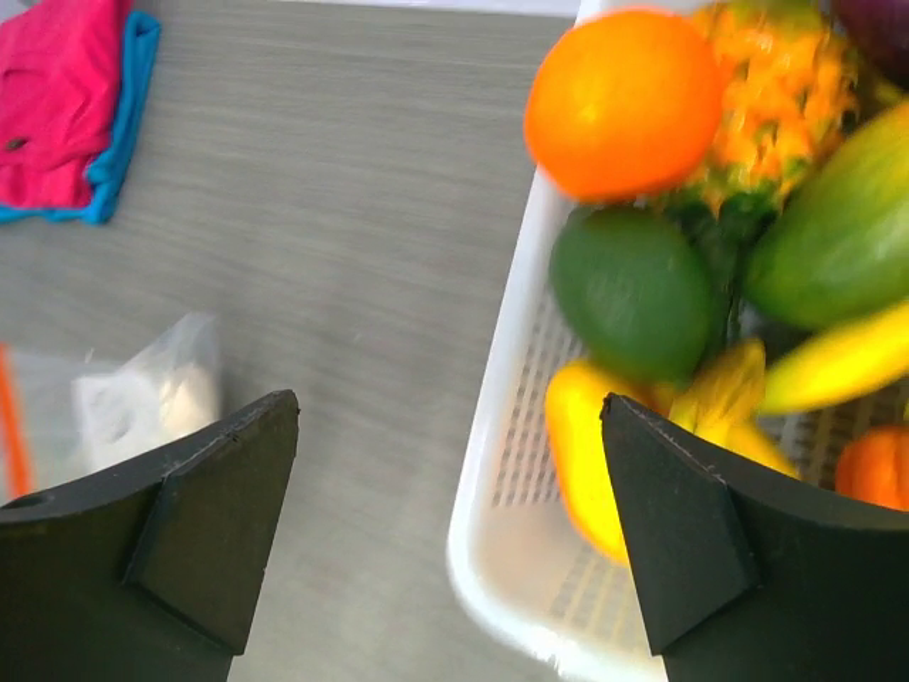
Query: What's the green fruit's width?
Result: ~6.3 cm.
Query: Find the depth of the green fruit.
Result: ~22.4 cm.
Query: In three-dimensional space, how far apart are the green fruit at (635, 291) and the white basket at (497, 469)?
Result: ~10.2 cm.
